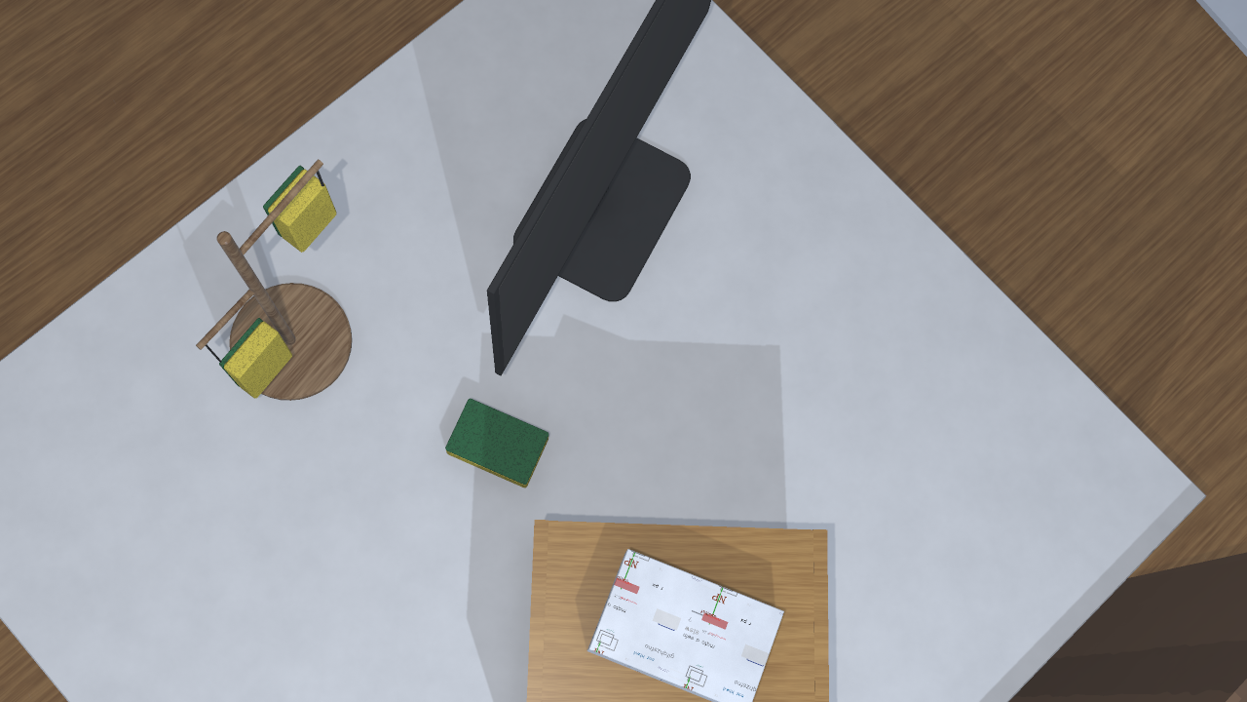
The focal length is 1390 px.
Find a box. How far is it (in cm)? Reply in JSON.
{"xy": [685, 630], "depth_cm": 142.5}
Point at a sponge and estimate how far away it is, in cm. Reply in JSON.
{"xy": [302, 211], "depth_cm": 150.3}
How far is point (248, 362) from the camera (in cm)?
159.4
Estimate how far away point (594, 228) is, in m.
1.823
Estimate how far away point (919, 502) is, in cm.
177.0
